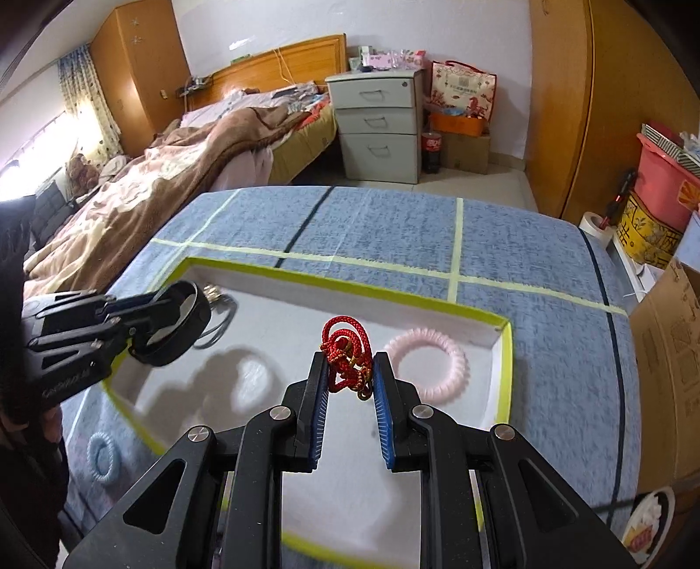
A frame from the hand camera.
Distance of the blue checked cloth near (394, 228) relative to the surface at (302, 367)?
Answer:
About 15.3 cm.
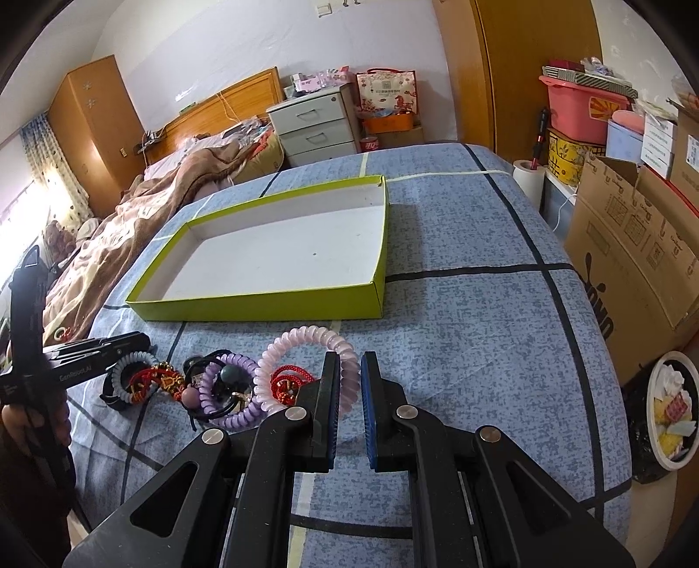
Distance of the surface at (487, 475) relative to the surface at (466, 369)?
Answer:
About 9.1 cm.
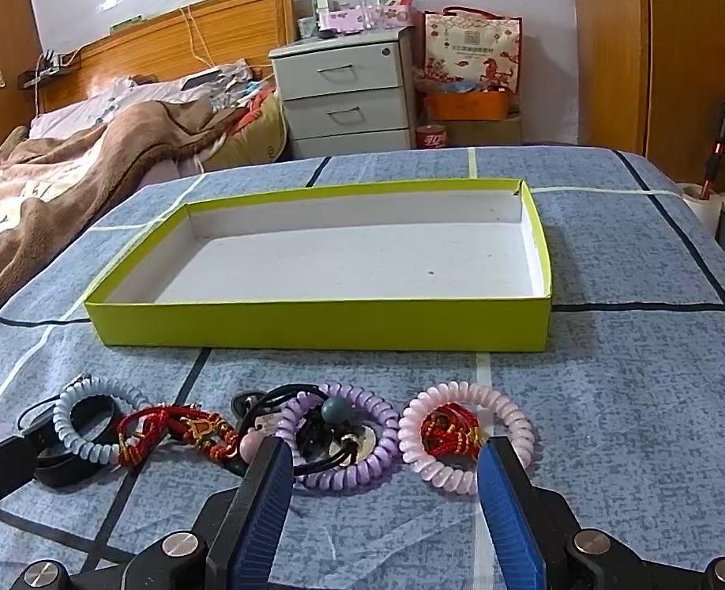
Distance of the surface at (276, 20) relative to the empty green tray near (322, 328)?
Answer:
About 174.7 cm.
